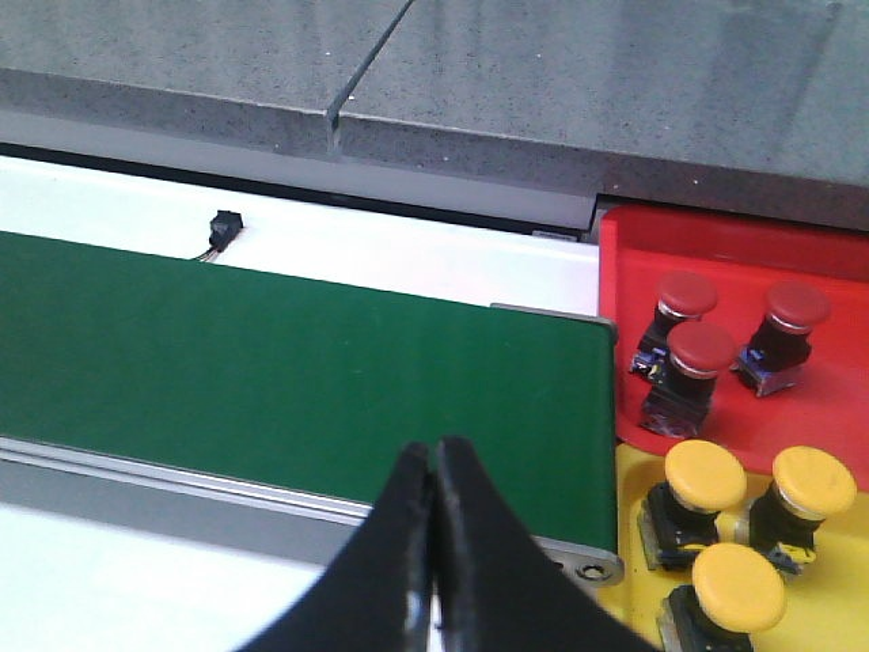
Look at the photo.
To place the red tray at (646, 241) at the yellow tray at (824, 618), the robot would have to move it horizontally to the right in the image.
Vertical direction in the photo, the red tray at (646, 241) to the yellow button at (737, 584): down.
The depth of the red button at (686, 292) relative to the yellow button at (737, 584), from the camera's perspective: farther.
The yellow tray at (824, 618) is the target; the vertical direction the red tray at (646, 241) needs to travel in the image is down.
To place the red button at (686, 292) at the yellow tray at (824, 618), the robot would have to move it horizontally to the right in the image.
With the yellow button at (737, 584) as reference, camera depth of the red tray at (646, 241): farther.
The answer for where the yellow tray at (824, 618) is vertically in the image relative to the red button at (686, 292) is down.
